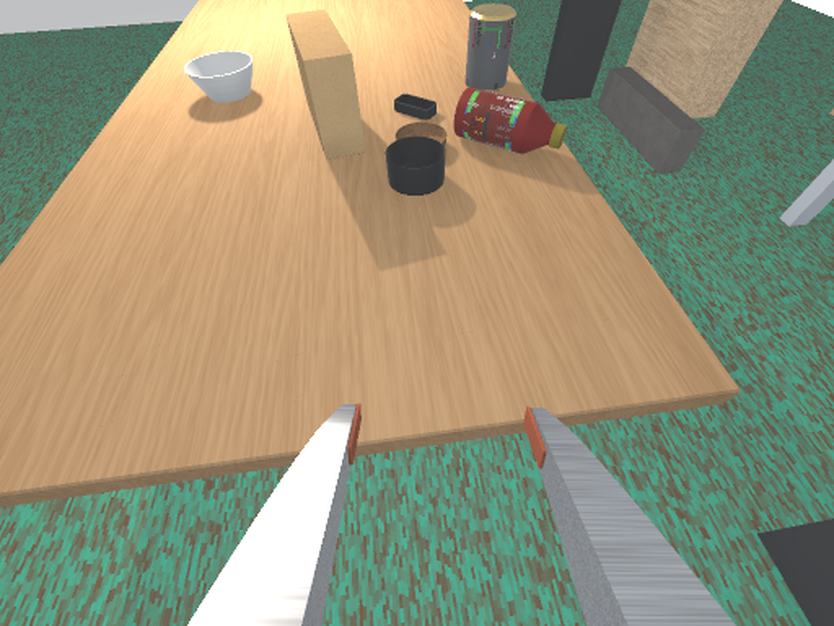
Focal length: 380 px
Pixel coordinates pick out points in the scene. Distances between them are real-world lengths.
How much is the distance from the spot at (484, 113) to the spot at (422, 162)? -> ~0.105 m
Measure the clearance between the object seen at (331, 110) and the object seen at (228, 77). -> ~0.102 m
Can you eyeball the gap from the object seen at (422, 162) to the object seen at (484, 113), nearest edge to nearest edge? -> ~0.065 m
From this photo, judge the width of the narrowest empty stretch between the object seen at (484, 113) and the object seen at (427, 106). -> ~0.069 m
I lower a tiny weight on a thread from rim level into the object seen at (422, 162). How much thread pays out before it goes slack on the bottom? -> ~0.036 m
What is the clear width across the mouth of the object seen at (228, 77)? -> ~0.109 m
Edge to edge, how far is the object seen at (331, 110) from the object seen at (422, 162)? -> ~0.064 m
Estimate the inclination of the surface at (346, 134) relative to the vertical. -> ~0 degrees
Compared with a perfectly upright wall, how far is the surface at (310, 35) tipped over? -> ~90 degrees
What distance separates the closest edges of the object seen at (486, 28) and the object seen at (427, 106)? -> ~0.099 m
